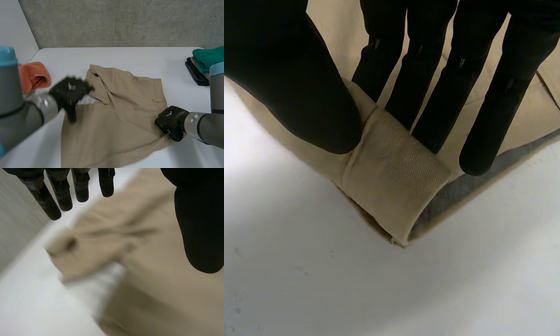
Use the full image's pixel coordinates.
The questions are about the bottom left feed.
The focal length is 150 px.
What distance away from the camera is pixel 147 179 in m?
0.49

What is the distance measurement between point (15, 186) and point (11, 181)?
0.02m

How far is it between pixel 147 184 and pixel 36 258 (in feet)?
1.50

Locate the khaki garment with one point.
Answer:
(154, 277)

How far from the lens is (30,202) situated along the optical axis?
2.114ft

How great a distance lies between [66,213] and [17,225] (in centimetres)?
20.6

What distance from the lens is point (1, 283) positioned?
1.860 ft

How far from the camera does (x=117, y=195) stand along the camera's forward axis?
524 millimetres

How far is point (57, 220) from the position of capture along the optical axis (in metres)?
0.68

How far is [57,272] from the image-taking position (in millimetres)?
441

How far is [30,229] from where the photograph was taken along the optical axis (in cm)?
66.5

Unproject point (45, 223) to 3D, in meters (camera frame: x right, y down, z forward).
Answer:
(-0.308, -0.131, 0.702)

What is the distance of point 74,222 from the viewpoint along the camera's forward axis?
57.1 centimetres

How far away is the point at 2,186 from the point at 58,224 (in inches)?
9.41

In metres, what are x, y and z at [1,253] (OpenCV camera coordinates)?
(-0.444, 0.005, 0.606)
